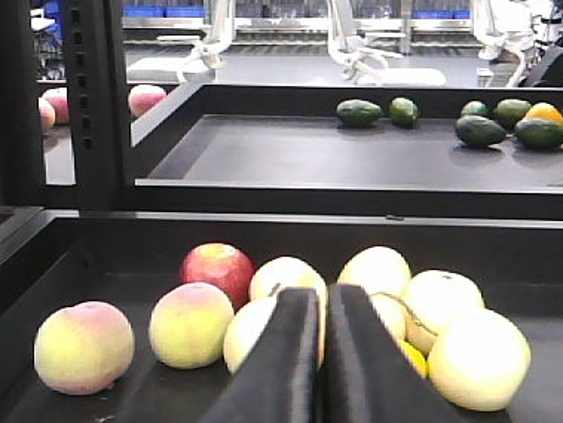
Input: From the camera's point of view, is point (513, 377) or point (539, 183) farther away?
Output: point (539, 183)
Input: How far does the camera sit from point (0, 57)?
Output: 88.1 cm
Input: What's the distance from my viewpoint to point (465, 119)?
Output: 137.8 cm
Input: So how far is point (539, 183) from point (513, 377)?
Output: 64.7 cm
